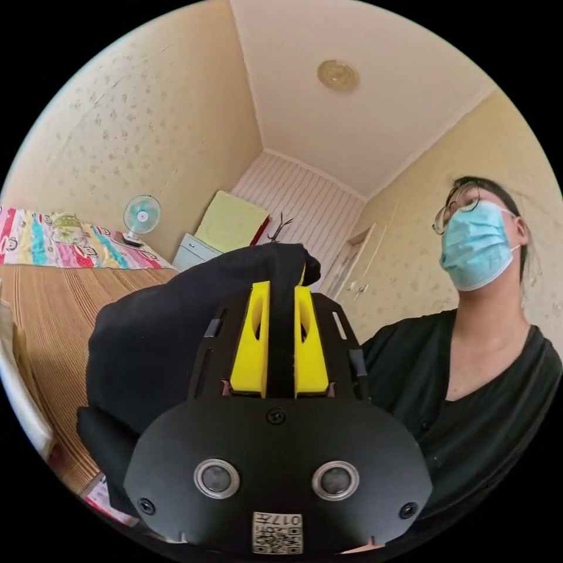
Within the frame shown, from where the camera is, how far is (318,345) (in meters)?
0.076

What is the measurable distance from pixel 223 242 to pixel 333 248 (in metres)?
1.748

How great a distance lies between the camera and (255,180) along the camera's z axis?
2.499 meters

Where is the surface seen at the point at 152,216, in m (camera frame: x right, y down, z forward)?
(-1.257, -0.669, 1.208)

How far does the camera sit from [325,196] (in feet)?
8.291

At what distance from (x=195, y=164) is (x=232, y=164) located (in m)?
0.757

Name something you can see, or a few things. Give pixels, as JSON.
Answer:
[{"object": "person", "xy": [487, 352]}, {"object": "mat-covered bed", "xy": [53, 304]}, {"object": "pants", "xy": [176, 328]}]

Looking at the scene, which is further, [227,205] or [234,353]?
[227,205]

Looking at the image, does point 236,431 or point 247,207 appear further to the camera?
point 247,207

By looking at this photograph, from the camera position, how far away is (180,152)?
126.9 cm

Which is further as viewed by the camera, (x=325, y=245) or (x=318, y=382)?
(x=325, y=245)

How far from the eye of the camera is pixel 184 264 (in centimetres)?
214.9

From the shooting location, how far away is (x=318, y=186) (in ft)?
8.223

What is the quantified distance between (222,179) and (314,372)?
287.4 centimetres

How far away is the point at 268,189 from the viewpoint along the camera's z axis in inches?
98.93

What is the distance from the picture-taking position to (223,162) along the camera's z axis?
1.944m

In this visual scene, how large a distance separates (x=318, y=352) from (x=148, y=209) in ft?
5.993

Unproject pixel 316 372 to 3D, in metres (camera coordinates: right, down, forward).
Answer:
(0.014, 0.037, 0.065)
